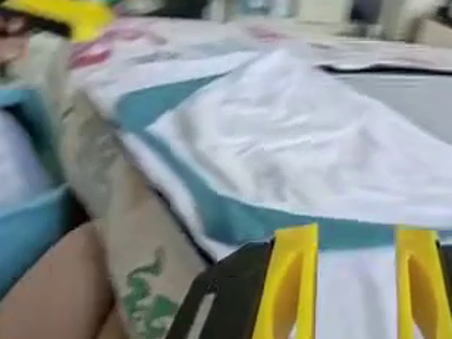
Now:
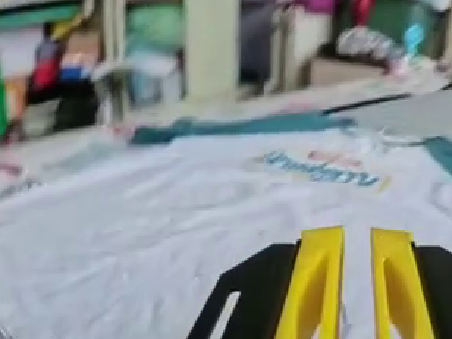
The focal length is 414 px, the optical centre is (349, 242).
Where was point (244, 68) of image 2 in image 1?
[356, 5]
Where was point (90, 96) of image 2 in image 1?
out of view
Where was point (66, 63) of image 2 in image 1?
out of view
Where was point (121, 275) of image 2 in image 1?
[275, 165]
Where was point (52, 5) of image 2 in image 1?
out of view
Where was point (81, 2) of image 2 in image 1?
out of view
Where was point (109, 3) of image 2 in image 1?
out of view
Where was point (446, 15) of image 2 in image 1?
out of view
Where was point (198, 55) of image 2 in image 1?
out of view
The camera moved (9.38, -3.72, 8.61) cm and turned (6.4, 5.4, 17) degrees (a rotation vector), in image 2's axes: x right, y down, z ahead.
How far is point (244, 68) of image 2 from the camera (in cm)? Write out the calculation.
Match in image 1: (356, 5)
Lens distortion: too large to triangulate
Depth ≈ 383.0 cm
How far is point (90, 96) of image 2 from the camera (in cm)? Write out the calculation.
Match in image 1: out of view, so can't triangulate
Depth ≈ 251.3 cm
